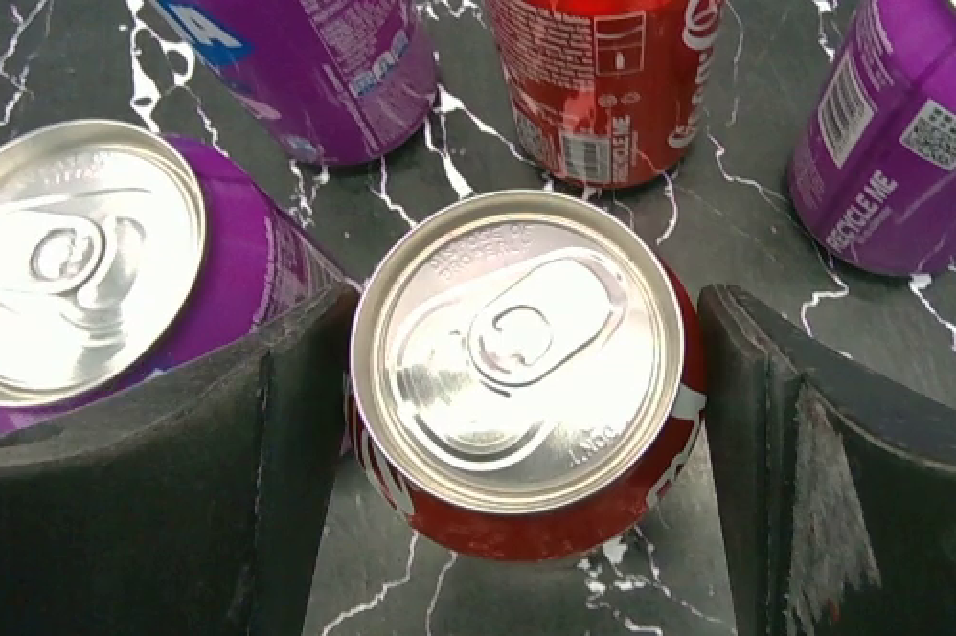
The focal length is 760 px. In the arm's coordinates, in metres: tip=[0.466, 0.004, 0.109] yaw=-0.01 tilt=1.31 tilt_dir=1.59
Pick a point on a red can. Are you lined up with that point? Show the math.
Red can: at (527, 370)
Going straight down, the gripper lands at: (533, 298)
Error right in the picture ≈ 0.002 m
Error up in the picture ≈ -0.020 m
Picture right, in the arm's axes = (cos(yaw), sin(yaw)) = (cos(-0.01), sin(-0.01)) = (1.000, -0.010)
Picture up, in the arm's axes = (-sin(yaw), cos(yaw)) = (0.010, 1.000)
Move = error right × picture right + error up × picture up = 0.002 × (1.000, -0.010) + (-0.020) × (0.010, 1.000) = (0.002, -0.020) m
Goal = tip + move = (0.466, 0.004) + (0.002, -0.020) = (0.468, -0.016) m
Distance to move = √(0.002² + (-0.020)²) = 0.02010 m
Lined up (within 0.02 m)? 0.02010 ≥ 0.02, so no
